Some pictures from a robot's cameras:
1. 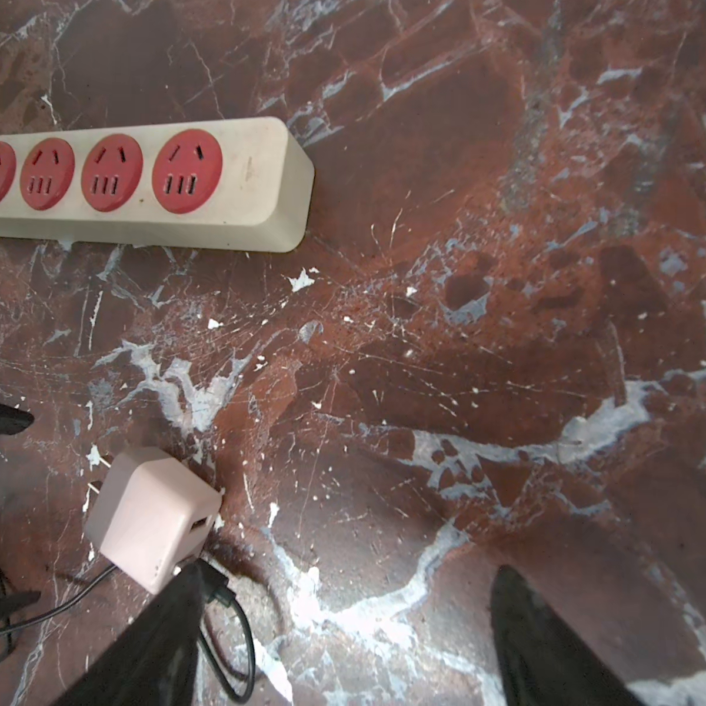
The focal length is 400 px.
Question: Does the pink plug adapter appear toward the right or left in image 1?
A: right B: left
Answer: B

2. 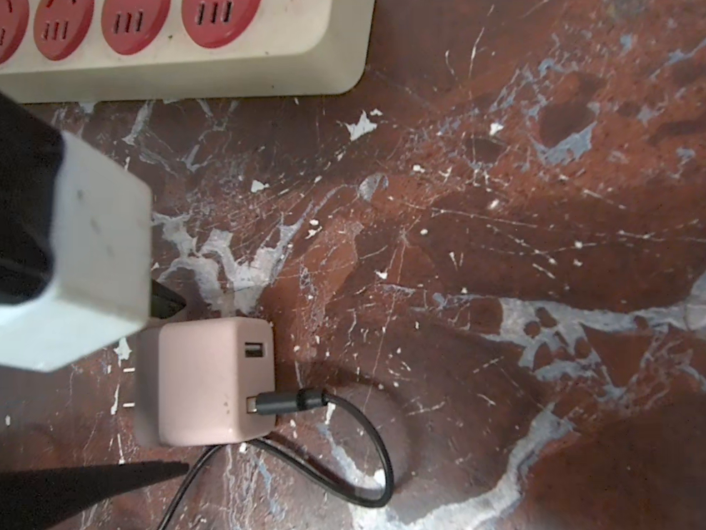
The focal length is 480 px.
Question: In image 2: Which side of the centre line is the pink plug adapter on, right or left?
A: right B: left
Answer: B

